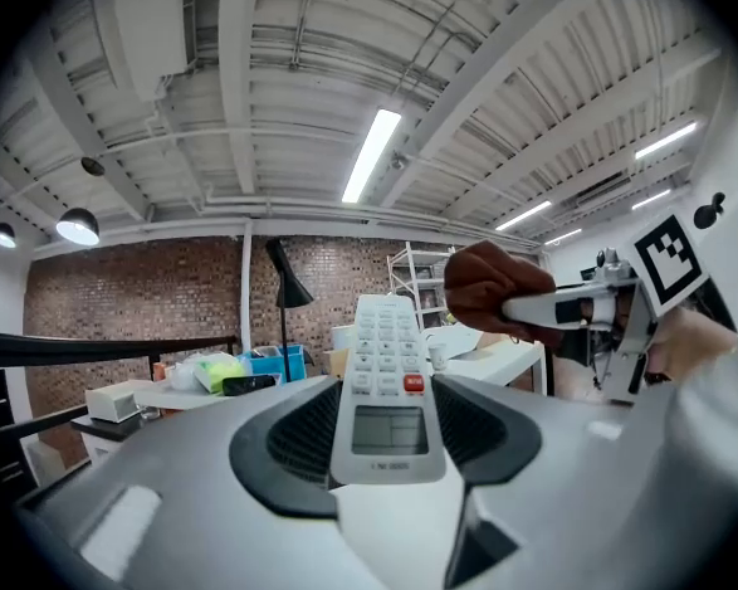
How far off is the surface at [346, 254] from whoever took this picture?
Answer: Close to 9.4 ft.
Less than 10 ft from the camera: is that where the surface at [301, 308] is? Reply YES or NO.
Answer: YES
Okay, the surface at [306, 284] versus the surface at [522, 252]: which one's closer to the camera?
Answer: The closer one is the surface at [306, 284].
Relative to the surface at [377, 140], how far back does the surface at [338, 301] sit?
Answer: About 4.7 ft.
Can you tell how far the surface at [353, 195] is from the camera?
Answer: I'd estimate 6.4 ft.
